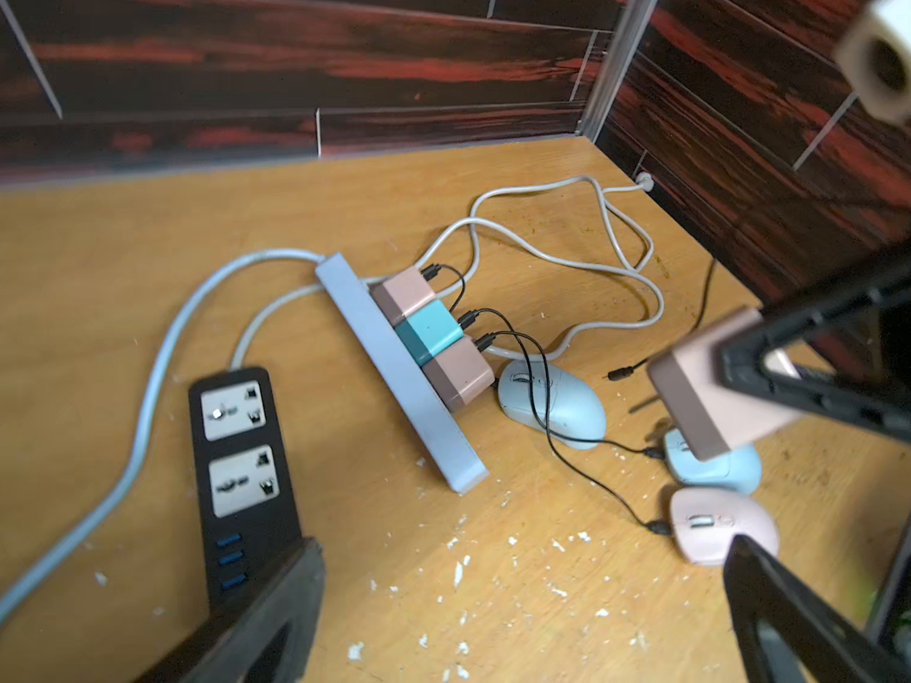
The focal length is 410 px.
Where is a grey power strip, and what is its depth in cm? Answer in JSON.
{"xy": [434, 424], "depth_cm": 29.9}
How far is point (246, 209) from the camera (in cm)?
42.6
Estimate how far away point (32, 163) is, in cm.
37.6
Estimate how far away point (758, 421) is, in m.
0.14
